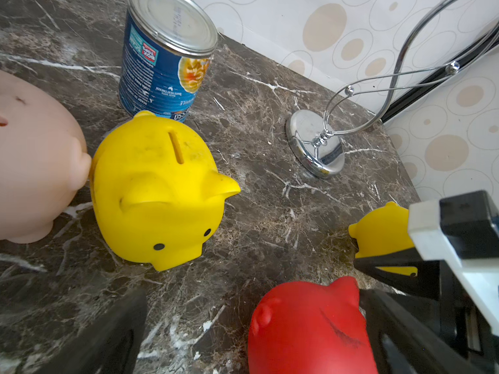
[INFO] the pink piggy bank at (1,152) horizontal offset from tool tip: 133 millimetres to the left.
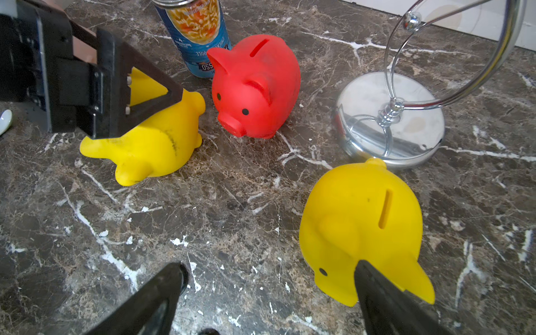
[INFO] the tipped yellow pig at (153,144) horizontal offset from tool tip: 122 millimetres to the left.
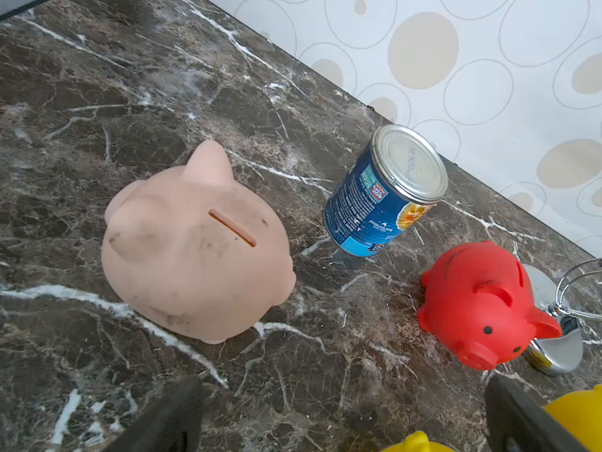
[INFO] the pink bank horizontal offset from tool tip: 82 millimetres to the left.
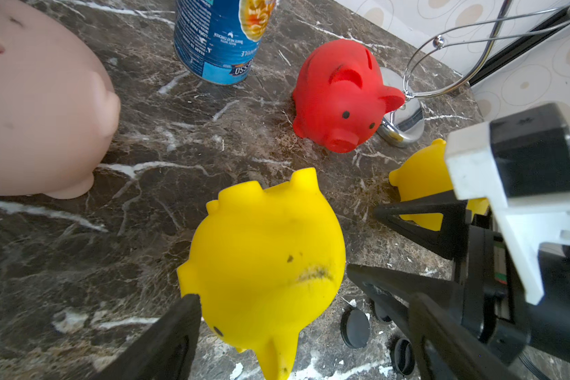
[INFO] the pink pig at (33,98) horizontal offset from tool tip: 124 millimetres to the left.
